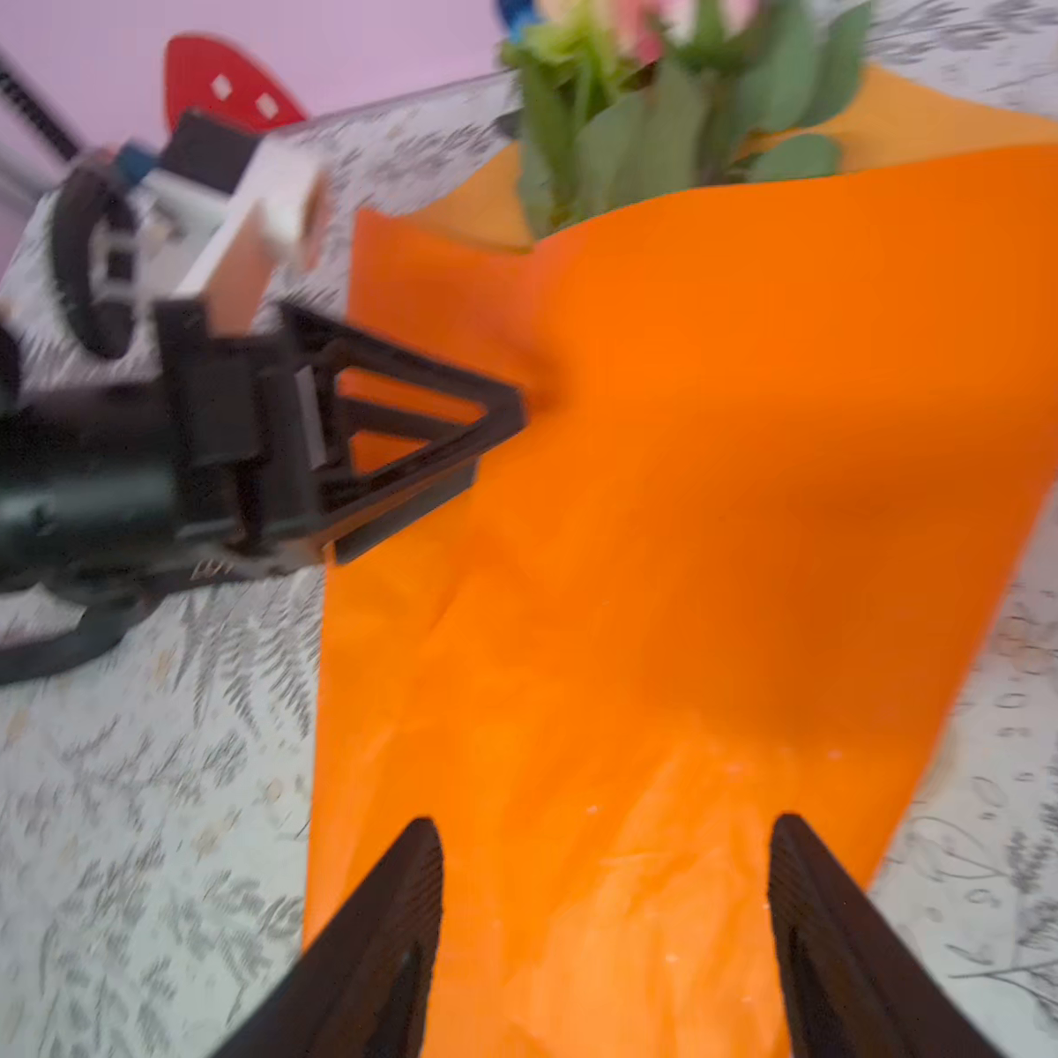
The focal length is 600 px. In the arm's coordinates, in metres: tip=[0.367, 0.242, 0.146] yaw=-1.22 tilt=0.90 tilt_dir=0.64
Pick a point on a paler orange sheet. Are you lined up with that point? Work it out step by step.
Paler orange sheet: at (659, 648)
Spot straight below the gripper: (716, 812)
Offset right in the picture ≈ -0.015 m
Offset up in the picture ≈ 0.049 m
Picture right, in the arm's axes = (cos(yaw), sin(yaw)) = (cos(-1.22), sin(-1.22)) = (0.344, -0.939)
Picture up, in the arm's axes = (-sin(yaw), cos(yaw)) = (0.939, 0.344)
Move = offset right · picture right + offset up · picture up = -0.015 · (0.344, -0.939) + 0.049 · (0.939, 0.344) = (0.041, 0.031) m
Goal = tip + move = (0.367, 0.242) + (0.041, 0.031) = (0.408, 0.273) m
Distance to move = √(0.041² + 0.031²) = 0.051 m
Lined up (within 0.02 m)? 0.051 ≥ 0.02, so no
